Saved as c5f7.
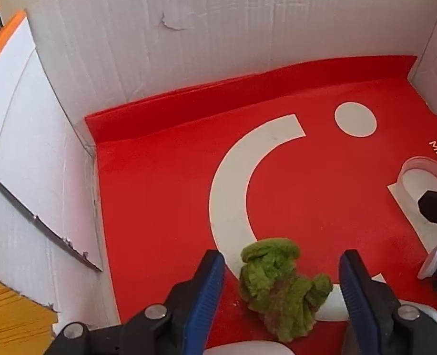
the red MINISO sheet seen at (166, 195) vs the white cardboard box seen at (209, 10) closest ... the white cardboard box
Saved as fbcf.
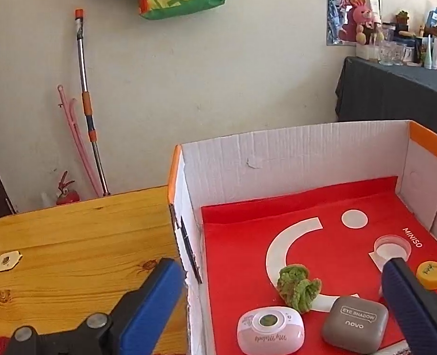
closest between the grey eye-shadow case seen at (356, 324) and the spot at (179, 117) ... the grey eye-shadow case seen at (356, 324)
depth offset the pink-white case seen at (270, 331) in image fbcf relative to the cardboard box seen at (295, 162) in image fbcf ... -13.6 cm
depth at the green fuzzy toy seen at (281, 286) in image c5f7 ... 10.9 cm
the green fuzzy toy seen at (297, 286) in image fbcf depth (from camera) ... 22.2 cm
